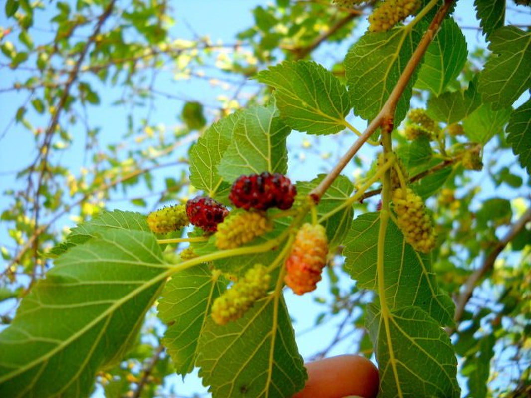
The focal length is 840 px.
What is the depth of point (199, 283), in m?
0.29
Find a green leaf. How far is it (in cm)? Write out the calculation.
Pixel: (397, 269)
Edges: (350, 230), (452, 320)
Size in the image = √((452 - 350)² + (320 - 230)²) = 136 px
Actual size ≈ 4.9 cm
Depth = focal length × actual size / size in the image = 840 × 4.9 / 136 = 30.3 cm
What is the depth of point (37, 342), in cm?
22.4
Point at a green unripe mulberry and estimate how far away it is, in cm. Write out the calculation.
Pixel: (413, 220)
Edges: (399, 188), (428, 252)
Size in the image = √((428 - 399)² + (252 - 188)²) = 70 px
Actual size ≈ 2.1 cm
Depth = focal length × actual size / size in the image = 840 × 2.1 / 70 = 25.2 cm
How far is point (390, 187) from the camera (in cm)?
26.5
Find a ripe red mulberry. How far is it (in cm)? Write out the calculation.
Pixel: (307, 259)
Edges: (297, 294), (316, 225)
Size in the image = √((316 - 297)² + (294 - 225)²) = 72 px
Actual size ≈ 1.9 cm
Depth = focal length × actual size / size in the image = 840 × 1.9 / 72 = 22.2 cm
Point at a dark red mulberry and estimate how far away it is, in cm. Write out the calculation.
Pixel: (263, 191)
Edges: (230, 192), (296, 191)
Size in the image = √((296 - 230)² + (192 - 191)²) = 66 px
Actual size ≈ 1.8 cm
Depth = focal length × actual size / size in the image = 840 × 1.8 / 66 = 22.9 cm
